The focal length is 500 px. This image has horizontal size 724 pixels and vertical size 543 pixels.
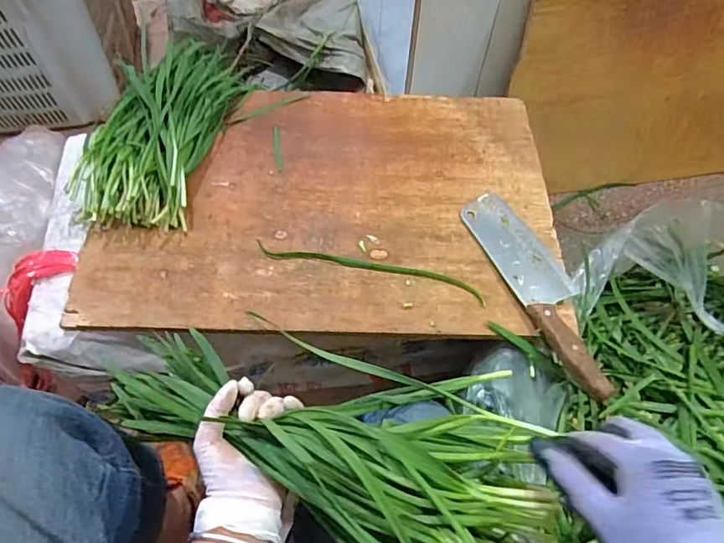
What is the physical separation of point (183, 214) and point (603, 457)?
538 millimetres

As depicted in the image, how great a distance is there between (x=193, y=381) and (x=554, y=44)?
75.1 cm

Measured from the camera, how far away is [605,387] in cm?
52.8

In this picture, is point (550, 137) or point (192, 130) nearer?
point (192, 130)

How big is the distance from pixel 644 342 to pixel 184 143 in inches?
26.49

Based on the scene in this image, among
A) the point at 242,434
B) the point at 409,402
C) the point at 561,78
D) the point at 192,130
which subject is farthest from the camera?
the point at 561,78

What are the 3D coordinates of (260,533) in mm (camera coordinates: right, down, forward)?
(-77, 198, 380)

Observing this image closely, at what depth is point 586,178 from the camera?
1.044 meters

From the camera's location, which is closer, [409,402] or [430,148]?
[409,402]

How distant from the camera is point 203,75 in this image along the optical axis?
750mm

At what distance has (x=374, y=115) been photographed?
0.758 m

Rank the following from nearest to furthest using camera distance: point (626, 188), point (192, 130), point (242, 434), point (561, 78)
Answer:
point (242, 434) → point (192, 130) → point (561, 78) → point (626, 188)

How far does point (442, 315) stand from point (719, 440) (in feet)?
1.174

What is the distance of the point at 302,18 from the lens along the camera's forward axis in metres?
1.208

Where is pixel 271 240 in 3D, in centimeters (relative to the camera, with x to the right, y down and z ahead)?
(-11.4, -3.9, 63.6)

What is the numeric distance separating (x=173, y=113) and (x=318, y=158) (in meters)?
0.203

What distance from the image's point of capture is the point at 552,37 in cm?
80.7

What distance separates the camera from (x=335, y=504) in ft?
1.243

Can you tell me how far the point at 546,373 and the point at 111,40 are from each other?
41.19 inches

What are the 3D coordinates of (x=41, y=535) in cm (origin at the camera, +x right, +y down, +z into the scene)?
(-20.2, 16.6, 31.5)

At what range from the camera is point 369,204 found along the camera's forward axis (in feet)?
2.208

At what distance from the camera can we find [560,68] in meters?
0.848

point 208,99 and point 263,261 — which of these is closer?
point 263,261
